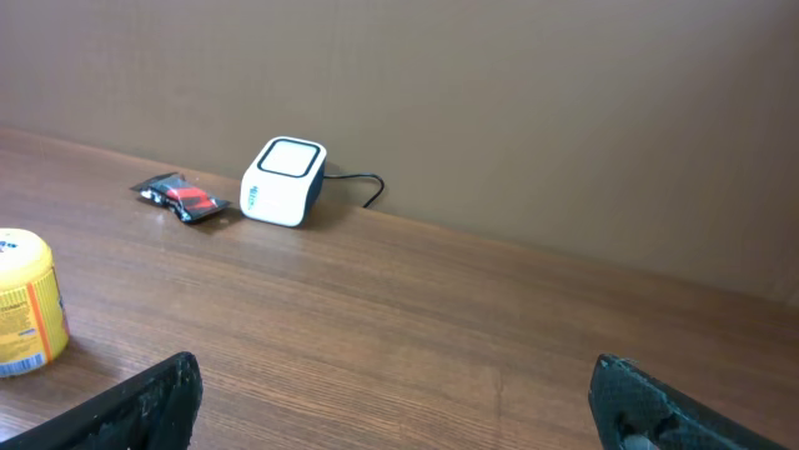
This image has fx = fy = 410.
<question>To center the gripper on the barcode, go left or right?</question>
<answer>left</answer>
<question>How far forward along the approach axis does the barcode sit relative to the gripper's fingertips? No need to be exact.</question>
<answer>approximately 14 centimeters</answer>
